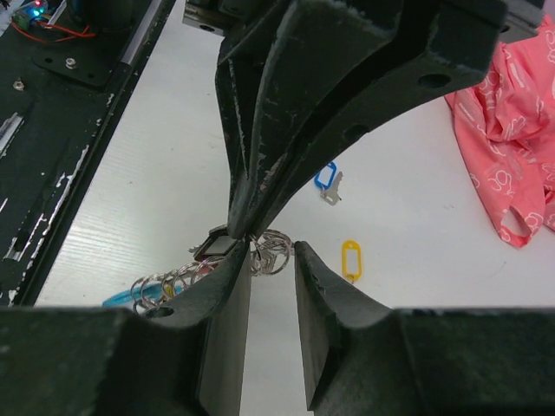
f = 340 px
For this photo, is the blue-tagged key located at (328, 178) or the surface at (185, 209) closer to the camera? the surface at (185, 209)
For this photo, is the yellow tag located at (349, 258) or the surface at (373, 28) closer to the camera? the surface at (373, 28)
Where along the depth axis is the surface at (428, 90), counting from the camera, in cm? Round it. 9 centimetres
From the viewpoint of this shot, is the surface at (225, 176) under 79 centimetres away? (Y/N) Y
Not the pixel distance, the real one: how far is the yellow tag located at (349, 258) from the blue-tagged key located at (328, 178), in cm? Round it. 10 centimetres
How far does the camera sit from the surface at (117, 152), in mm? 339 millimetres
